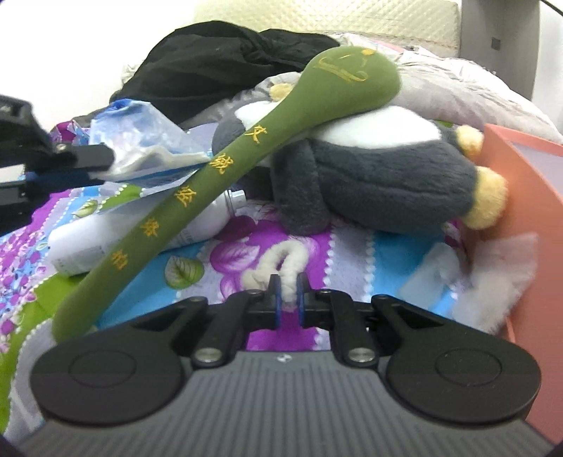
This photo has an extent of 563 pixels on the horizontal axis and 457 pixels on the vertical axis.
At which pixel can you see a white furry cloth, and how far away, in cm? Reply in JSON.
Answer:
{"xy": [493, 278], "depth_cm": 13.5}

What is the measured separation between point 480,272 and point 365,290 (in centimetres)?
9.8

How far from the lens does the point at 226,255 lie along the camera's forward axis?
0.235 m

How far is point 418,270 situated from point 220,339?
7.11 inches

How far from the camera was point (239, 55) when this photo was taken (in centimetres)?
41.3

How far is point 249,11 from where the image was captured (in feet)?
4.295

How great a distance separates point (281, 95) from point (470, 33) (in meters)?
1.931

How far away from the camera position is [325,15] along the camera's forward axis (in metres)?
1.279

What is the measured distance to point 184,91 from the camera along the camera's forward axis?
0.413m

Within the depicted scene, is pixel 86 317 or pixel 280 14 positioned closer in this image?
pixel 86 317

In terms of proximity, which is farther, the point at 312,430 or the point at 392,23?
the point at 392,23

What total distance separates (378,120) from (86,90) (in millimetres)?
1709

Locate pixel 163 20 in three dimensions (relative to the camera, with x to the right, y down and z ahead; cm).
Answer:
(-92.8, -150.5, 139.5)

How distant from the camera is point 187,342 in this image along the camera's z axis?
0.222ft

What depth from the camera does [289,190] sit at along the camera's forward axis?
9.17 inches

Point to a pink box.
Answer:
(521,197)

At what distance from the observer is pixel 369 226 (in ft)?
0.729

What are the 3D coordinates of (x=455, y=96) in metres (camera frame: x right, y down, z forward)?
(0.326, -0.233, 0.383)

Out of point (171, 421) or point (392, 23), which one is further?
point (392, 23)
